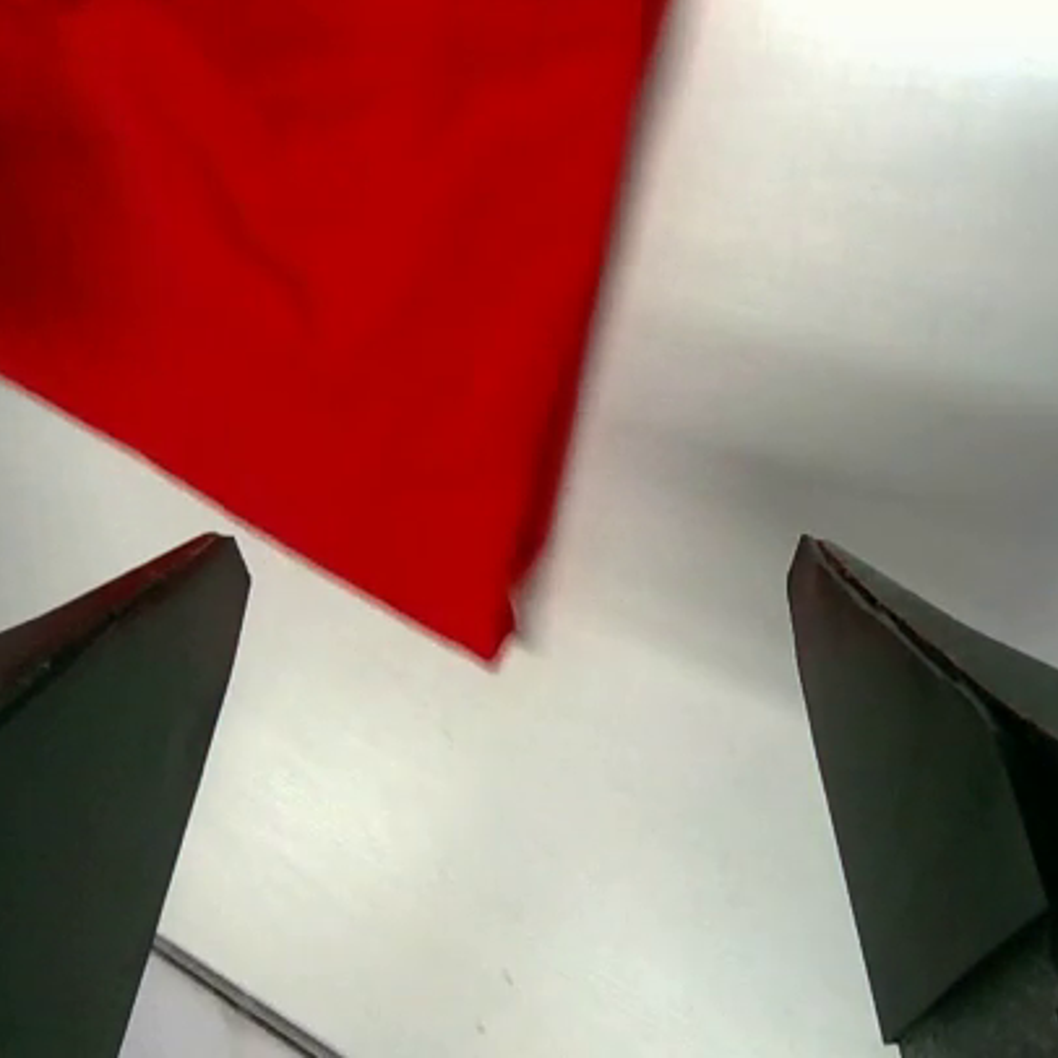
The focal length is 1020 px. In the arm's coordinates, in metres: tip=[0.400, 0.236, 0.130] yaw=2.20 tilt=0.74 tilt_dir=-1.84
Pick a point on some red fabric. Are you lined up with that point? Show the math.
Red fabric: at (311, 56)
Going straight down, the gripper lands at: (772, 382)
Offset right in the image ~ -0.125 m
Offset up in the image ~ 0.075 m
Image right, in the arm's axes = (cos(yaw), sin(yaw)) = (cos(2.20), sin(2.20)) = (-0.589, 0.808)
Image up, in the arm's axes = (-sin(yaw), cos(yaw)) = (-0.808, -0.589)
Move = offset right * image right + offset up * image up = -0.125 * (-0.589, 0.808) + 0.075 * (-0.808, -0.589) = (0.013, -0.145) m
New position = tip + move = (0.400, 0.236) + (0.013, -0.145) = (0.413, 0.091) m
Distance to move = sqrt(0.013**2 + (-0.145)**2) = 0.146 m
Lined up (within 0.02 m)? 0.146 >= 0.02, so no
